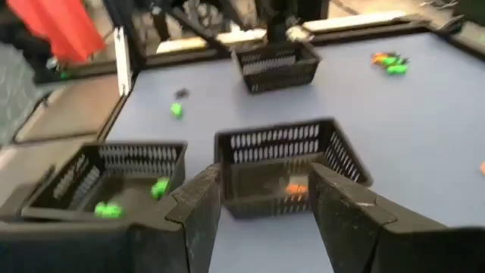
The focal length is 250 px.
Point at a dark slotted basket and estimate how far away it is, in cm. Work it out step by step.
Pixel: (265, 154)
Edge pixels: (286, 123), (299, 210)
Apparent size = √((299 − 286)² + (210 − 123)²) = 88 px
Actual size ≈ 10.9 cm
Depth = focal length × actual size / apparent size = 250 × 10.9 / 88 = 31.0 cm
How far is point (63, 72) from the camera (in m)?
0.641
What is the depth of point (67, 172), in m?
0.308
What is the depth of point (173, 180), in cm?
28.4
